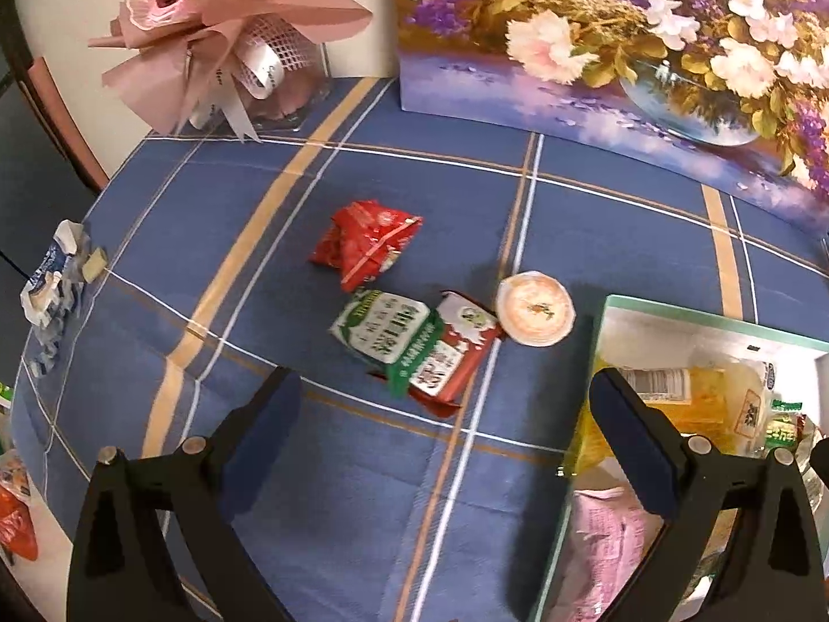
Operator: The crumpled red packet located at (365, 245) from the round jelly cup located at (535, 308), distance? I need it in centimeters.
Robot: approx. 11.4 centimeters
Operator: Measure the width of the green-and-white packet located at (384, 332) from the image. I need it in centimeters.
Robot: approx. 4.3 centimeters
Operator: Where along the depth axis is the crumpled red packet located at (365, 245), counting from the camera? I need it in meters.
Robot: approx. 0.225 meters
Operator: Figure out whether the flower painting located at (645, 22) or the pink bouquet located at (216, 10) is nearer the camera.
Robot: the pink bouquet
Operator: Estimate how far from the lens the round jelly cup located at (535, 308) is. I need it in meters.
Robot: approx. 0.203 meters
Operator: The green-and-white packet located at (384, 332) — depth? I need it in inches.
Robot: approx. 7.5 inches
